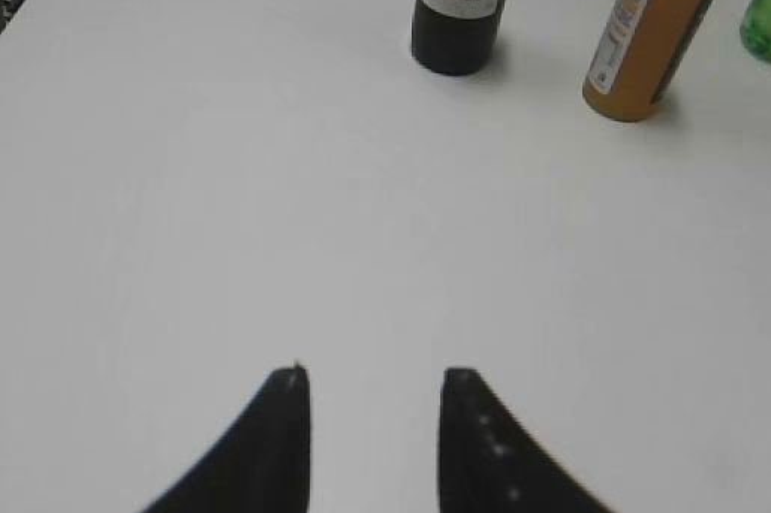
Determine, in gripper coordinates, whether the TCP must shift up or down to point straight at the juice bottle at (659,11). up
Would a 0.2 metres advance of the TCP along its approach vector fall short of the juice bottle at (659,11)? yes
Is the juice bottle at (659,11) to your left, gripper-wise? no
